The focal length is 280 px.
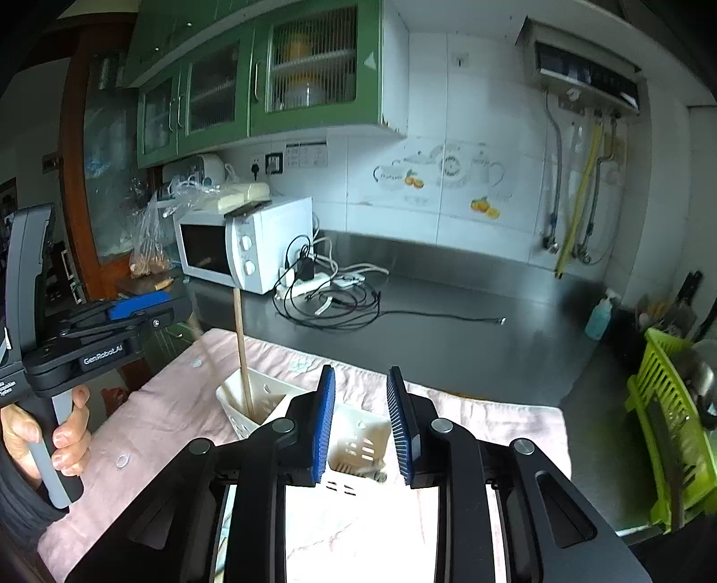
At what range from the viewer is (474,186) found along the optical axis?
760mm

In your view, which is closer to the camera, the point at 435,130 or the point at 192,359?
the point at 192,359

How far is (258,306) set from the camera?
2.444 feet

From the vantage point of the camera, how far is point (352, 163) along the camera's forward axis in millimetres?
862

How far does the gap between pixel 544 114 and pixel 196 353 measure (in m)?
1.158

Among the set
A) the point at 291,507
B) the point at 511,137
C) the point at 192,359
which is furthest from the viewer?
the point at 511,137

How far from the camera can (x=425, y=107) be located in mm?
687

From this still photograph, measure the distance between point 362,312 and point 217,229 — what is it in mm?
504

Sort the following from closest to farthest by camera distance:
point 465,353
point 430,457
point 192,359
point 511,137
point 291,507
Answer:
point 430,457 < point 291,507 < point 192,359 < point 465,353 < point 511,137

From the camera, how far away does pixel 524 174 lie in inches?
26.57

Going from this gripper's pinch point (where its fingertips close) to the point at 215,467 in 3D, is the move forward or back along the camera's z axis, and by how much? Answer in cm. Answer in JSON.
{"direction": "back", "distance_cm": 6.9}

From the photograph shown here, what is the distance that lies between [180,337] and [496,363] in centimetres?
91.7

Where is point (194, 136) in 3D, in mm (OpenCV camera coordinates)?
(-532, -552, 660)

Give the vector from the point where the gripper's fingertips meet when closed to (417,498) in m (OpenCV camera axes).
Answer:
(0.079, 0.218, 0.165)

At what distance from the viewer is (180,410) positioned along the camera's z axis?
0.390 metres

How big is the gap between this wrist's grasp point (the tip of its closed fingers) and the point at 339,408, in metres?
0.163

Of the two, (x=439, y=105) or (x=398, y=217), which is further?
(x=398, y=217)

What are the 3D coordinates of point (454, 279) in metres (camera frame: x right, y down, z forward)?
(0.332, -0.088, 0.907)

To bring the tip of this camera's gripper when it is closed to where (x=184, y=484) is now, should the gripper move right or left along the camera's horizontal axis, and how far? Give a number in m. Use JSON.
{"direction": "left", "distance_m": 0.046}

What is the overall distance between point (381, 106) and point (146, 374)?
5.041ft

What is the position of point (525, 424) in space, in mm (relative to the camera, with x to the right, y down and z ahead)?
(291, 206, 381)

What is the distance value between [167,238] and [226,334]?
0.732 m

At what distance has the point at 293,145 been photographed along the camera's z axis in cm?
89.1

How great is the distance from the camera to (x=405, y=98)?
2.105ft

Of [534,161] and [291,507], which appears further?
[534,161]

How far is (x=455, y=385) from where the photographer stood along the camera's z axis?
501 millimetres

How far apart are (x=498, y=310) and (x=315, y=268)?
1.912ft
